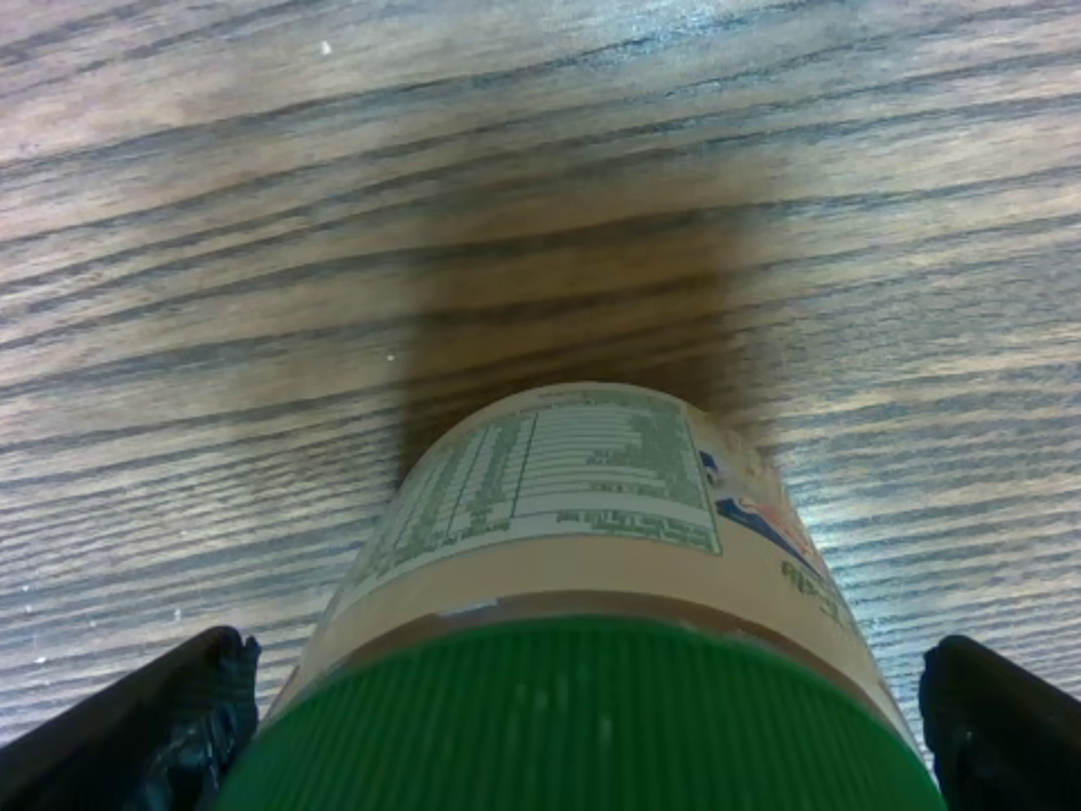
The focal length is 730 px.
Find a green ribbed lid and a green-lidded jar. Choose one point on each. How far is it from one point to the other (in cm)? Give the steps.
Green ribbed lid: pixel (561, 713), depth ≈ 5.1 cm
Green-lidded jar: pixel (586, 645), depth ≈ 5.7 cm
Offset in the image plane ≈ 0.3 cm
Depth offset = 5.7 − 5.1 = 0.6 cm
Straight-line distance = √(offset in the image plane² + depth offset²) = √(0.3² + 0.6²) = 0.7 cm
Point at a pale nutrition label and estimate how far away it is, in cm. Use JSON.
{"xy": [577, 465], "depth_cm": 8.2}
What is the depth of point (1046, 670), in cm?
13.4
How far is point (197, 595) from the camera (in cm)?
12.6
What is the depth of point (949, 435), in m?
0.12
